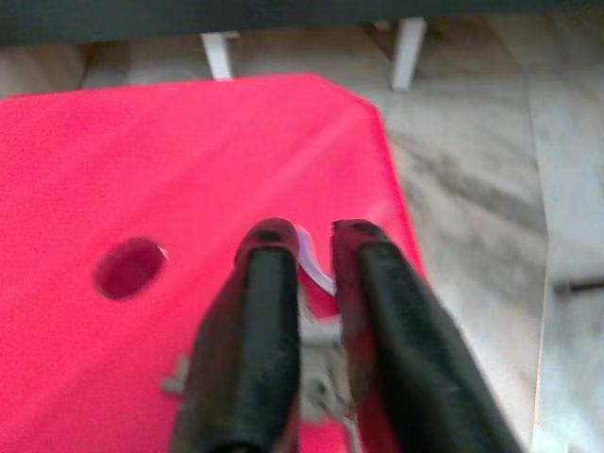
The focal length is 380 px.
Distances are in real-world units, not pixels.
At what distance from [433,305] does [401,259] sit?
0.41 inches

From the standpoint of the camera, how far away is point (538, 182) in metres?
0.732

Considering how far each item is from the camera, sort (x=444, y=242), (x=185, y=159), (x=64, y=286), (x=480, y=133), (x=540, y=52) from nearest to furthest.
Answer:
(x=64, y=286), (x=185, y=159), (x=444, y=242), (x=480, y=133), (x=540, y=52)

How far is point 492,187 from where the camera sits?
72.8cm

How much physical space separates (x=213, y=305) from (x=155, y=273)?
121 millimetres

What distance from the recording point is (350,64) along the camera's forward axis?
3.049ft

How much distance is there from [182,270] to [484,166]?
73.3cm

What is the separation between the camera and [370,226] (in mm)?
92

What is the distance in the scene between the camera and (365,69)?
0.918 meters

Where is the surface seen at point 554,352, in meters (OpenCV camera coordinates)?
(0.378, 0.196, 0.561)

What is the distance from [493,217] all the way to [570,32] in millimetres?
651

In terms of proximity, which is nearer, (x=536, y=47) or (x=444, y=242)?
(x=444, y=242)

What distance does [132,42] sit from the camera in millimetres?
1022

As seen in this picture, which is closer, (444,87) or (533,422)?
(533,422)

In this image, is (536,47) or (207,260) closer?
(207,260)

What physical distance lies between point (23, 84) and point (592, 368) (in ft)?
3.645

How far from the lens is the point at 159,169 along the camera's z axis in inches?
8.17

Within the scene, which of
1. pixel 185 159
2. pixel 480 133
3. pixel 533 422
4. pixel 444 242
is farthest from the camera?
pixel 480 133

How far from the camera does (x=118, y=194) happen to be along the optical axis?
19.9cm

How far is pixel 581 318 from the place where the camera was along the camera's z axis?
586 mm

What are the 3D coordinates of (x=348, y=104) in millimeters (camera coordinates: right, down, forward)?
(29, -71, 230)

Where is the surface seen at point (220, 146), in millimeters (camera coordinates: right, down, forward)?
(-46, -42, 215)

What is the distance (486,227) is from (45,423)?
690 mm
